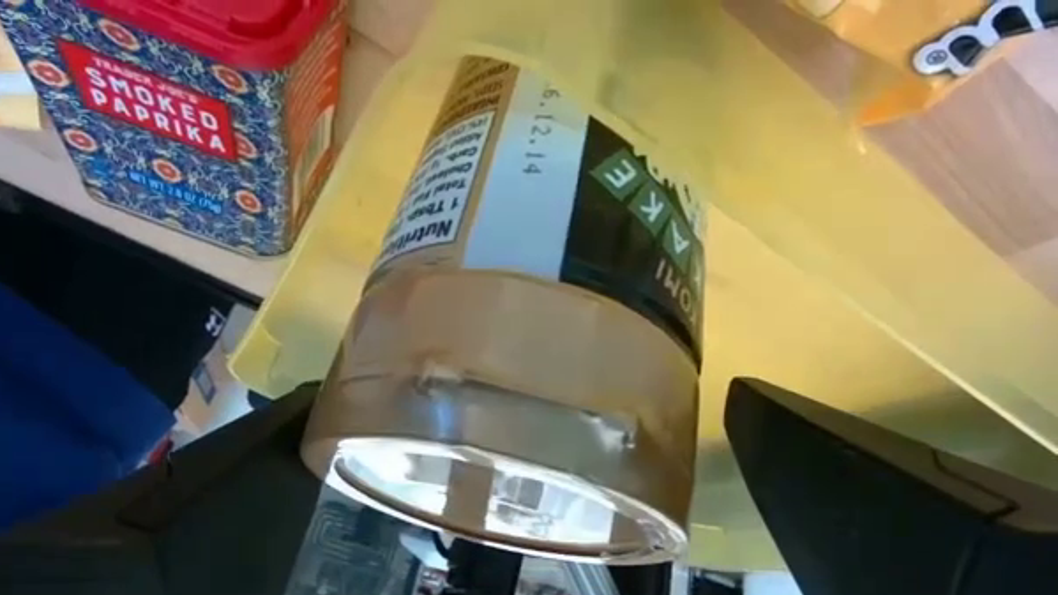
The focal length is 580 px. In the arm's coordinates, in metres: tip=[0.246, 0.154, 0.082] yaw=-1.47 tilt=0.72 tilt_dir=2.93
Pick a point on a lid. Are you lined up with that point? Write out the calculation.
Lid: pixel (251, 34)
Spot straight below the gripper: (545, 413)
Gap right in the picture ≈ -0.070 m
Gap up in the picture ≈ 0.036 m
Picture right, in the arm's axes = (cos(yaw), sin(yaw)) = (cos(-1.47), sin(-1.47)) = (0.101, -0.995)
Picture up, in the arm's axes = (-sin(yaw), cos(yaw)) = (0.995, 0.101)
Move = gap right · picture right + gap up · picture up = -0.070 · (0.101, -0.995) + 0.036 · (0.995, 0.101) = (0.029, 0.073) m
New position = tip + move = (0.246, 0.154) + (0.029, 0.073) = (0.275, 0.227) m
Distance to move = √(0.029² + 0.073²) = 0.079 m
Lined up (within 0.02 m)? 0.079 ≥ 0.02, so no
